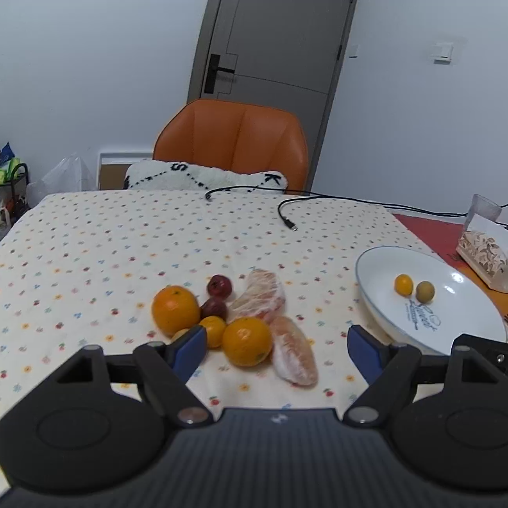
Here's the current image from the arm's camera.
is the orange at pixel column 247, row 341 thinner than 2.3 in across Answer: Yes
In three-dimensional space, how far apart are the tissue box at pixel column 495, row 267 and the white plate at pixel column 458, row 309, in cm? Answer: 18.2 cm
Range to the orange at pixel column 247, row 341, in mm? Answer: 205 mm
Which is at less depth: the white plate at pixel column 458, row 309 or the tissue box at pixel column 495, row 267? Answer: The white plate
